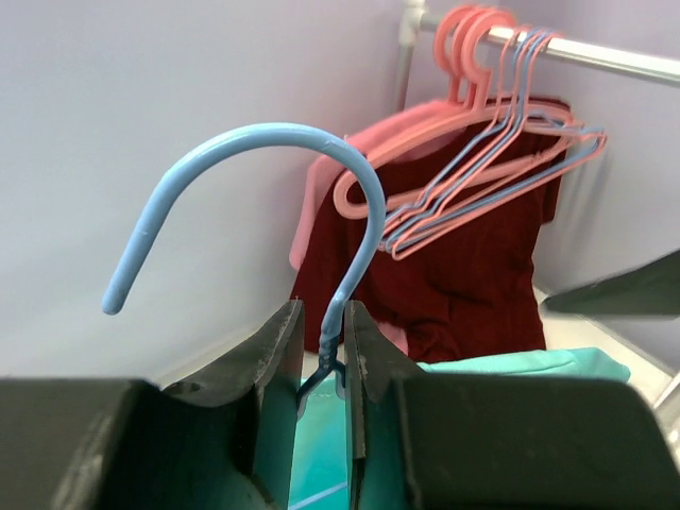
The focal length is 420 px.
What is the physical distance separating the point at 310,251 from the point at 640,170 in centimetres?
51.4

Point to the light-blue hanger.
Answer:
(288, 132)

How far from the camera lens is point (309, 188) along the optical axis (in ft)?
1.825

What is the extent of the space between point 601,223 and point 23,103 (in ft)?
2.687

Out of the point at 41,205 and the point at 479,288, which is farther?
the point at 479,288

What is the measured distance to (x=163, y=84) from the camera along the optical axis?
0.448 metres

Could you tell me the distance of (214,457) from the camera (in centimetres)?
5.5

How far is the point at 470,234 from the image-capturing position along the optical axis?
0.675 meters

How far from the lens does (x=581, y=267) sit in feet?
2.517

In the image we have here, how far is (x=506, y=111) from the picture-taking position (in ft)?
1.708

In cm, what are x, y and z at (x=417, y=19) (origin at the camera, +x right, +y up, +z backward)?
(10.5, 31.4, -53.4)

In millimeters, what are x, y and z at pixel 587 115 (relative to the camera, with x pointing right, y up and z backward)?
(396, 230, -648)

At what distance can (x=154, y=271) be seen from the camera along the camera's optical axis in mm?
574

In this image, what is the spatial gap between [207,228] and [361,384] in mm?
549

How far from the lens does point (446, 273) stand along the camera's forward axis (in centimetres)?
70.0

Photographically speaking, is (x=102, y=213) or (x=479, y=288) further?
(x=479, y=288)

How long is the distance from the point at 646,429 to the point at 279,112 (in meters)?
0.570

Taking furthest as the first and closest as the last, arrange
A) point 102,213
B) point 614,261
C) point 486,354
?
point 614,261, point 486,354, point 102,213
